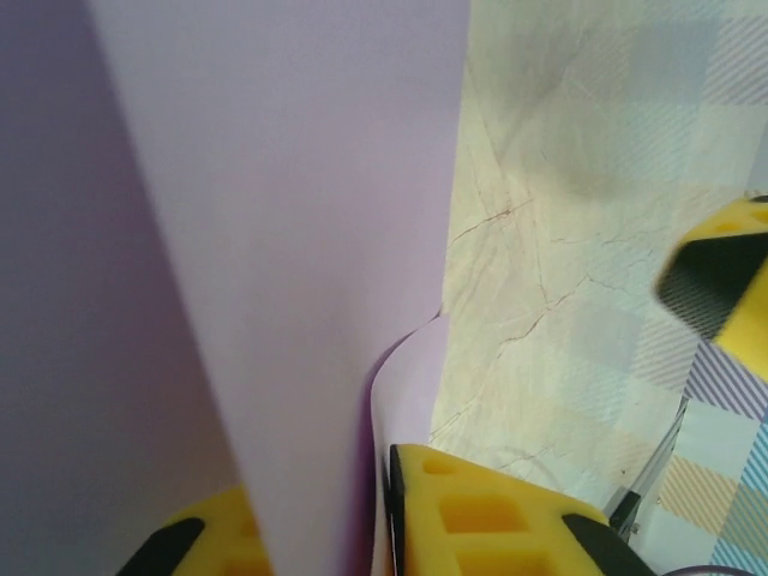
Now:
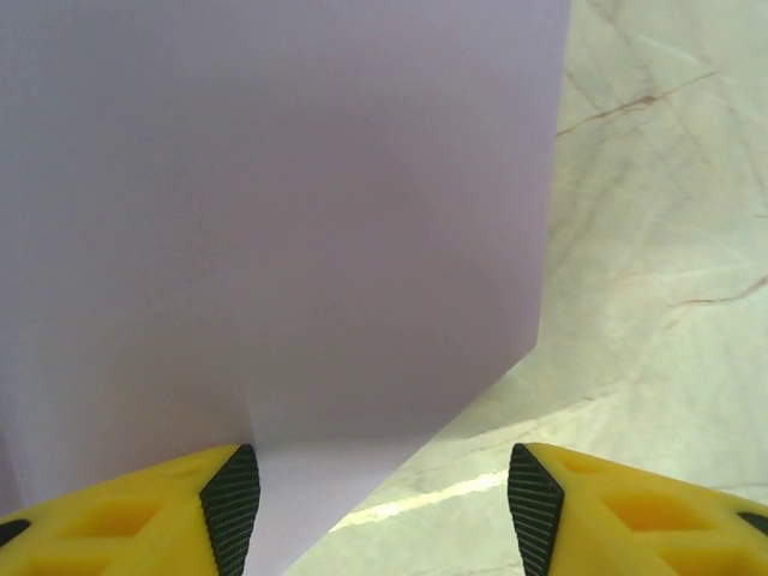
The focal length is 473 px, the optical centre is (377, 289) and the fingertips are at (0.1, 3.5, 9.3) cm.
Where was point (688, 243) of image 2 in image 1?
[510, 302]
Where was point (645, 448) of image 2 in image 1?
[478, 444]
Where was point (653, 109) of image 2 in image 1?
[508, 218]
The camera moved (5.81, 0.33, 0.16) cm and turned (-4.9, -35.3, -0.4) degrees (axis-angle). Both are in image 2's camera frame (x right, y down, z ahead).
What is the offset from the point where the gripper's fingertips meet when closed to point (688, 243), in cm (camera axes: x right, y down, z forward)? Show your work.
Same point in image 1: (510, 302)
Lens distortion: small
Without the rotation = (510, 302) rotated by (4.9, 35.3, 0.4) degrees = (962, 259)
Disparity in x = 962 - 688 = 274 px
Pixels from centre = 962 - 377 = 585 px
Depth = (focal length * move right - pixels from centre * move ahead) / disparity = (473 * 5.81 - 585 * 0.16) / 274 = (2748.13 - 93.6) / 274 = 2654.53 / 274 = 9.7 cm
Right of the camera = (x - centre x) * depth / focal length = (688 - 377) * 9.7 / 473 = 6.4 cm
Down from the camera = (y - centre y) * depth / focal length = (243 - 289) * 9.7 / 473 = -0.9 cm
Offset = (right, down, depth) - fingertips = (6.4, -0.9, 9.7) - (0.1, 3.5, 9.3) = (6.3, -4.4, 0.4) cm
Between the fingers? no
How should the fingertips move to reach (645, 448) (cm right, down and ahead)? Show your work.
Same point in image 1: (478, 444)
Lens distortion: small
Without the rotation = (478, 444) rotated by (4.9, 35.3, 0.4) degrees = (877, 458)
Disparity in x = 877 - 645 = 232 px
Pixels from centre = 877 - 377 = 500 px
Depth = (focal length * move right - pixels from centre * move ahead) / disparity = (473 * 5.81 - 500 * 0.16) / 232 = (2748.13 - 80) / 232 = 2668.13 / 232 = 11.5 cm
Right of the camera = (x - centre x) * depth / focal length = (645 - 377) * 11.5 / 473 = 6.5 cm
Down from the camera = (y - centre y) * depth / focal length = (448 - 289) * 11.5 / 473 = 3.9 cm
Offset = (right, down, depth) - fingertips = (6.5, 3.9, 11.5) - (0.1, 3.5, 9.3) = (6.4, 0.4, 2.2) cm
Between the fingers? no
